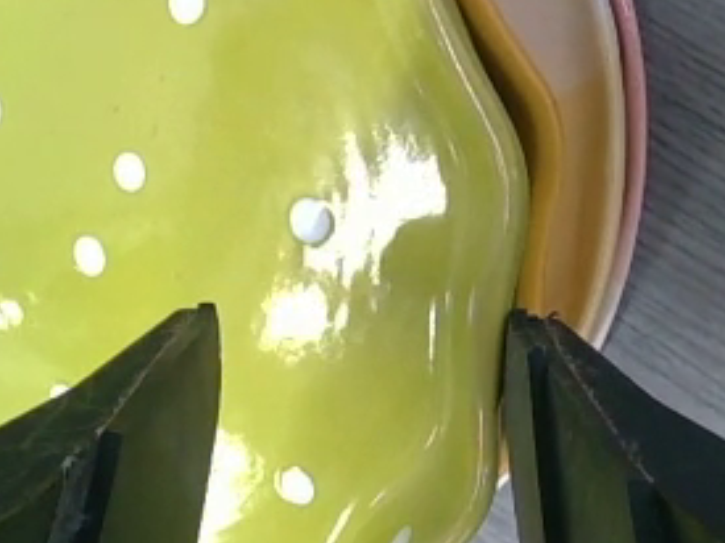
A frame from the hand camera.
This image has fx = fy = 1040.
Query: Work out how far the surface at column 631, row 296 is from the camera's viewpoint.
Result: 204 mm
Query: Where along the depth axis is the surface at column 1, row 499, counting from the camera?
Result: 81 mm
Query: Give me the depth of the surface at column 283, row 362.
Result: 187 mm
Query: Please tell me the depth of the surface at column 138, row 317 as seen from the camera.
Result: 201 mm
